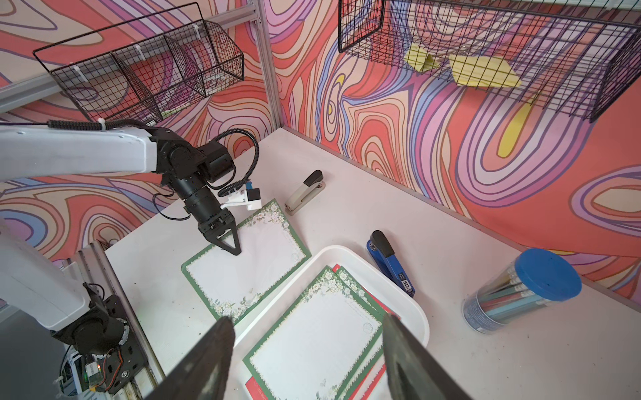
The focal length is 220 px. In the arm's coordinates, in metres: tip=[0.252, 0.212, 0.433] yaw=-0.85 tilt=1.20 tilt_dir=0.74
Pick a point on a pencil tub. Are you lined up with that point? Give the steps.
Pencil tub: at (520, 291)
Where the gripper would land if it went straight down: (321, 396)
Gap right in the image ≈ 0.298 m
Gap up in the image ≈ 0.106 m
Image right, in the arm's axes = (cos(yaw), sin(yaw)) = (cos(-0.85), sin(-0.85)) = (0.660, -0.751)
Image up, in the arm's axes = (-sin(yaw), cos(yaw)) = (0.751, 0.660)
Move = gap right * image right + gap up * image up = 0.298 * (0.660, -0.751) + 0.106 * (0.751, 0.660) = (0.276, -0.154) m
New position = tip + move = (0.252, 0.212) + (0.276, -0.154) = (0.528, 0.058) m
Distance to move = sqrt(0.276^2 + (-0.154)^2) = 0.316 m
Lined up (within 0.02 m)? 0.316 >= 0.02, so no
